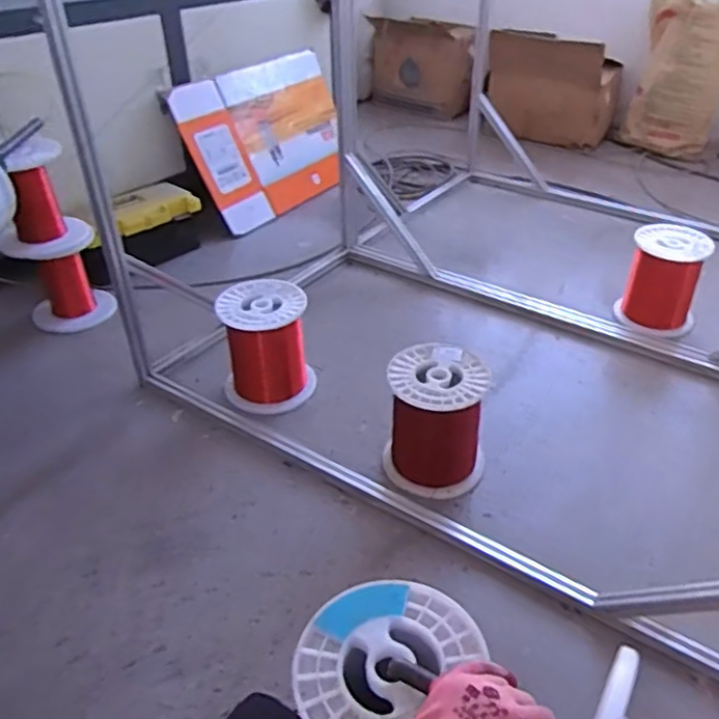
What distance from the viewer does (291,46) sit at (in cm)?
244.4

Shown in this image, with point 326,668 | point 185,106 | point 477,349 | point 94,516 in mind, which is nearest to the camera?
point 326,668

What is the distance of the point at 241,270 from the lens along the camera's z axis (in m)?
2.178

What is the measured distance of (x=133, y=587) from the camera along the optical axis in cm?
116.1

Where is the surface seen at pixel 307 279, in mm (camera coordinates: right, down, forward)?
(-152, -236, 1990)

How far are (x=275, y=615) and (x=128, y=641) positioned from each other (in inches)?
9.74

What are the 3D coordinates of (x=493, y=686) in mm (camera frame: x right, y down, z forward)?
(107, 260, 524)

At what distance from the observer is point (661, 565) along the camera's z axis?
1.384m

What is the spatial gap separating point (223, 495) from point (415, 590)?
75.3cm

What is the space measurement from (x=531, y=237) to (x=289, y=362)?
137.8 centimetres

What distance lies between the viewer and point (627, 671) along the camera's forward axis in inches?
18.54

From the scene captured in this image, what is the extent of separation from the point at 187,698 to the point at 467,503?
596 mm

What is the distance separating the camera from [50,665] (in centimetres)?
105.6

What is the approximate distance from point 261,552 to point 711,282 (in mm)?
1413

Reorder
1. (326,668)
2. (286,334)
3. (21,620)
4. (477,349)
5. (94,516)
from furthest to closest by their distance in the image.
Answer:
(477,349) → (286,334) → (94,516) → (21,620) → (326,668)

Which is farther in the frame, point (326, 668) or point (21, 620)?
point (21, 620)

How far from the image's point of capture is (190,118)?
2.070 metres

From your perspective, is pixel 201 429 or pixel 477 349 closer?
pixel 201 429

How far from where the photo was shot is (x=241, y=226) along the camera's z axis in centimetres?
222.3

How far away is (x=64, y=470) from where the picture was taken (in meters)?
1.432

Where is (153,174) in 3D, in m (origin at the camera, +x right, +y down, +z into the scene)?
(-0.675, -0.605, 2.241)

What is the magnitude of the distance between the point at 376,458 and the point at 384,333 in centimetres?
54.0

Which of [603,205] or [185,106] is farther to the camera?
[603,205]
